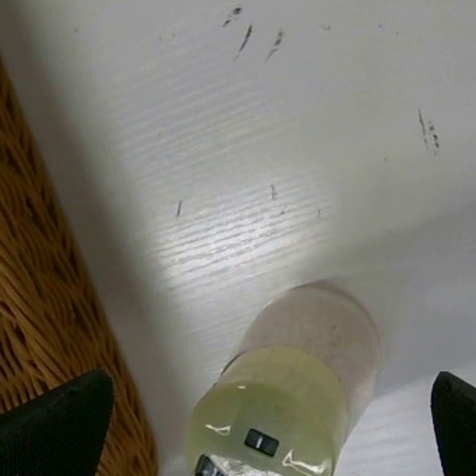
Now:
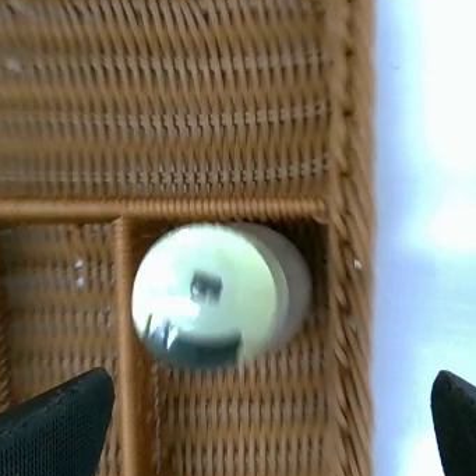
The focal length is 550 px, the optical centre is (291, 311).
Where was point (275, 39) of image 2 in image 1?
out of view
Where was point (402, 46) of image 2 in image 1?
out of view
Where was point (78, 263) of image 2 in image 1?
out of view
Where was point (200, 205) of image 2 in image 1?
out of view
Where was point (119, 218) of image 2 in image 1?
out of view
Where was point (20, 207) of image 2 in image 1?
out of view
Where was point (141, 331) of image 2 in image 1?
out of view
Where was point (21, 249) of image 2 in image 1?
out of view
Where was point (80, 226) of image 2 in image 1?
out of view
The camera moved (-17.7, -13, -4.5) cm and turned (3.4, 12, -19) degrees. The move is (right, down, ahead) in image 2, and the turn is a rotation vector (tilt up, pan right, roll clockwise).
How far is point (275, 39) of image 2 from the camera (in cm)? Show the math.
Same point in image 1: out of view, so can't triangulate
Depth by eye ≈ 26.3 cm
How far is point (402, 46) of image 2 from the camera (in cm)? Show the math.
Same point in image 1: out of view, so can't triangulate
Depth by eye ≈ 26.8 cm
